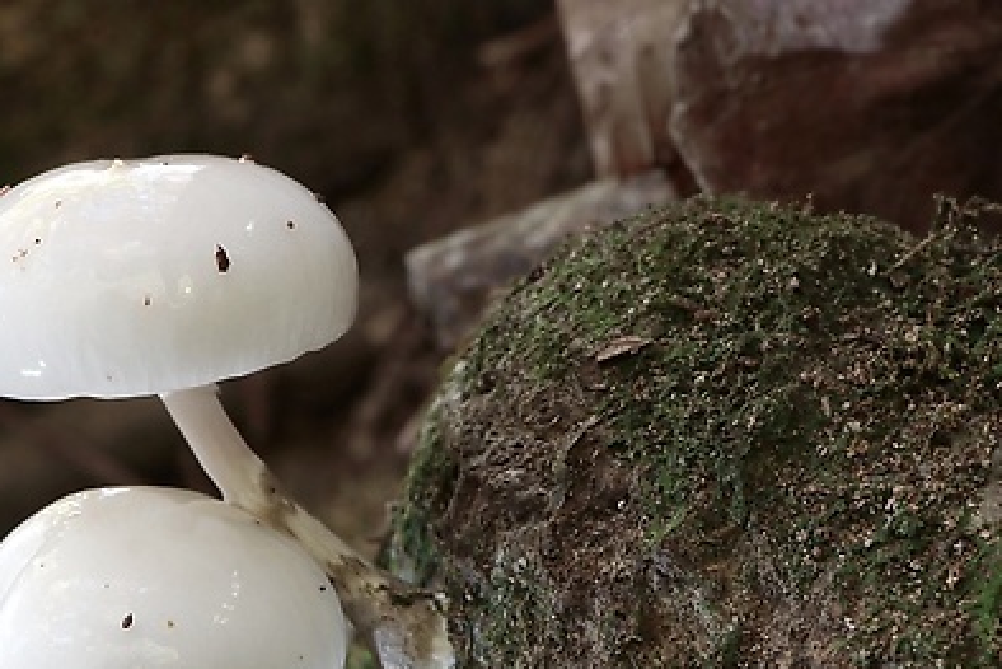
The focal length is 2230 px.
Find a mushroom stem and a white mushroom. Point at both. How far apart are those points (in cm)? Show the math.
Mushroom stem: at (349, 571), depth ≈ 24.6 cm
White mushroom: at (179, 334), depth ≈ 20.7 cm
Difference in the image plane ≈ 2.7 cm
Depth difference = 24.6 − 20.7 = 3.9 cm
Straight-line distance = √(difference in the image plane² + depth difference²) = √(2.7² + 3.9²) = 4.7 cm
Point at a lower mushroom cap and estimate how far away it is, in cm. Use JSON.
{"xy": [151, 629], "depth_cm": 21.2}
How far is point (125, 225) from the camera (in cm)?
20.9
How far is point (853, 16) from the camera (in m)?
0.262
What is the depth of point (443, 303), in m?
0.325
